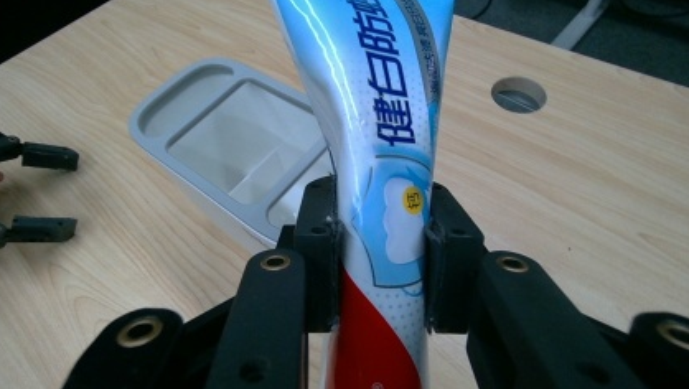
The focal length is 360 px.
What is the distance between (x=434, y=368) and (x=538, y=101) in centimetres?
26.8

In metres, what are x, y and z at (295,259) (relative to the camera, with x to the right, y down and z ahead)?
(-0.010, 0.013, 0.074)

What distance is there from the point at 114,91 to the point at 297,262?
428 mm

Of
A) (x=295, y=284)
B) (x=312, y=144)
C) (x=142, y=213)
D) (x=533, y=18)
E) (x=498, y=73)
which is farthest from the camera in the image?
(x=533, y=18)

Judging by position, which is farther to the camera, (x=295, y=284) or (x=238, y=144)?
(x=238, y=144)

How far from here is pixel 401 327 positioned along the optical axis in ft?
0.258

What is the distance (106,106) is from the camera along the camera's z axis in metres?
0.386

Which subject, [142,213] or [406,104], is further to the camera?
[142,213]

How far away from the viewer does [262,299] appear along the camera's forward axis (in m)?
0.062

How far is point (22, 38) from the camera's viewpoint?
56.8cm

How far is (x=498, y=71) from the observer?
14.08 inches

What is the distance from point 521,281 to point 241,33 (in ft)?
1.470

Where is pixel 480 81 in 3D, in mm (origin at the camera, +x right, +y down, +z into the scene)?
(134, -111, 353)

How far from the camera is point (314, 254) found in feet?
0.256

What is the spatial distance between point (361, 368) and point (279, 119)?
6.27 inches

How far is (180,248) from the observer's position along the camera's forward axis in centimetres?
28.7

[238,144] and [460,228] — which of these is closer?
[460,228]

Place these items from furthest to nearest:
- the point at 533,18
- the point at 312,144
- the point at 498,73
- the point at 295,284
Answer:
the point at 533,18, the point at 498,73, the point at 312,144, the point at 295,284

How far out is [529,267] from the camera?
0.071m

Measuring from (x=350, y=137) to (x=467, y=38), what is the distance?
0.369 m

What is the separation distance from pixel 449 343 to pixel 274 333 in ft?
0.676

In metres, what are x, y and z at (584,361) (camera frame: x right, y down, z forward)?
(0.033, 0.023, 0.049)

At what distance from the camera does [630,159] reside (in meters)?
0.290
